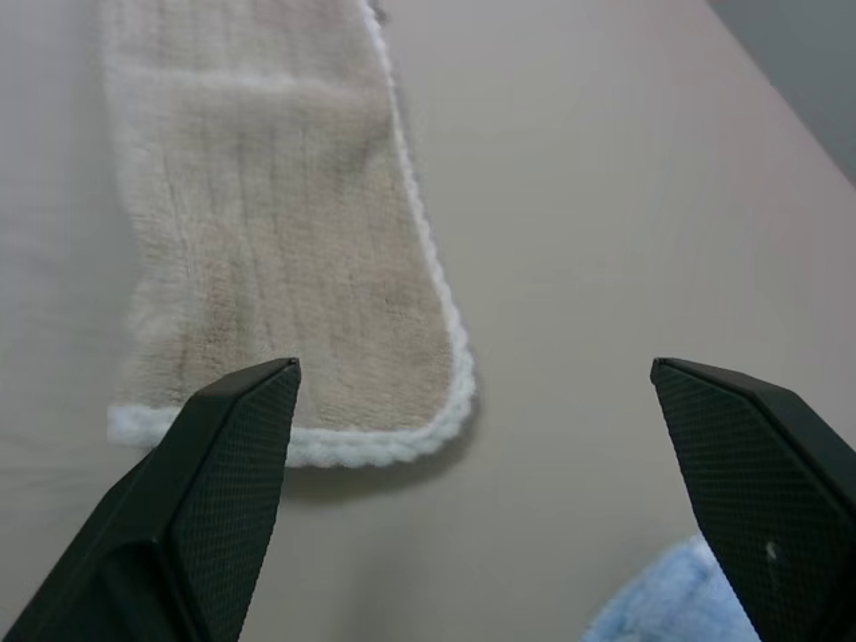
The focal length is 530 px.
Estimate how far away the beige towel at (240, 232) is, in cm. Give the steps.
True span: about 10.2 cm
Opposite edges: (136, 235), (428, 229)
Span in pixels = sqrt((428 - 136)^2 + (235 - 229)^2) = 292 px
Distance from the camera = focal length * true span / span in pixels = 530 * 10.2 / 292 = 18.5 cm
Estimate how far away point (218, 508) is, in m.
0.07
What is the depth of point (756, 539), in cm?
7.2
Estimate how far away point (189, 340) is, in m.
0.15
